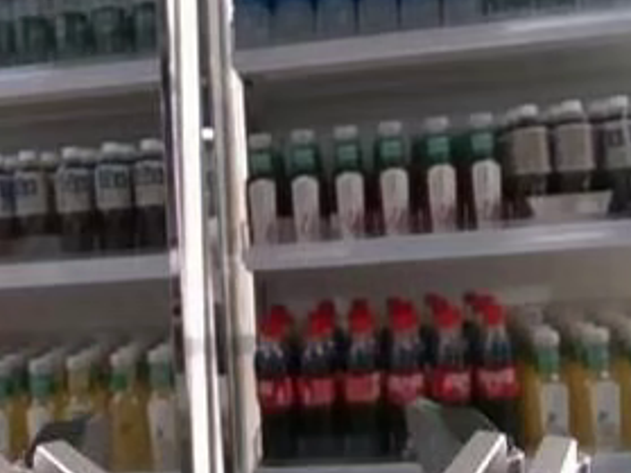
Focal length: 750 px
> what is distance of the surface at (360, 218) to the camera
approximately 127.7 cm
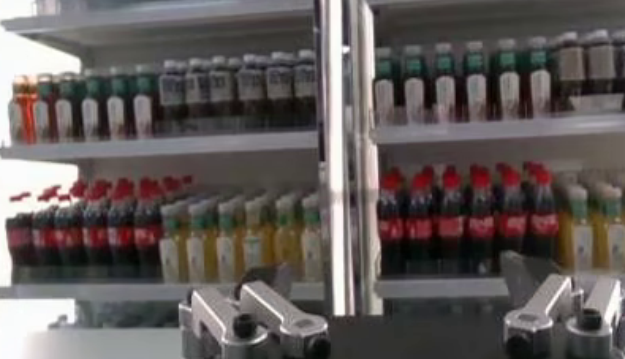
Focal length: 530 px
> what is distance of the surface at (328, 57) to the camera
approximately 112.1 cm
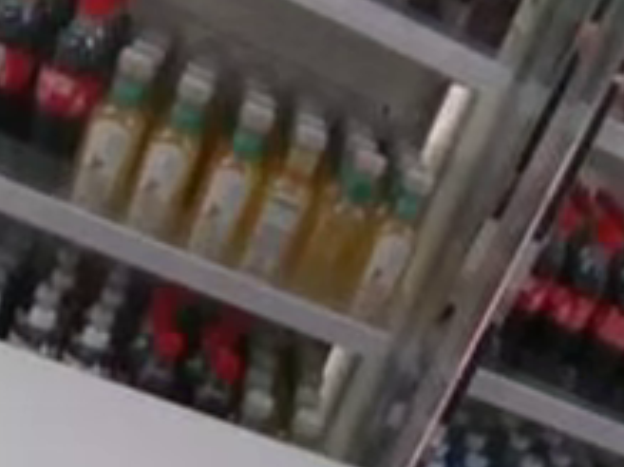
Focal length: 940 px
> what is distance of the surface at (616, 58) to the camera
approximately 100.1 cm
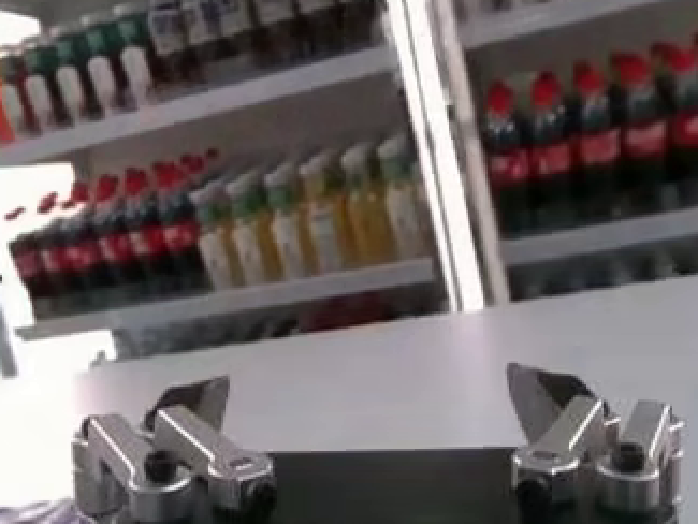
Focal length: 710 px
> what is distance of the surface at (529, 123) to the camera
approximately 114.9 cm
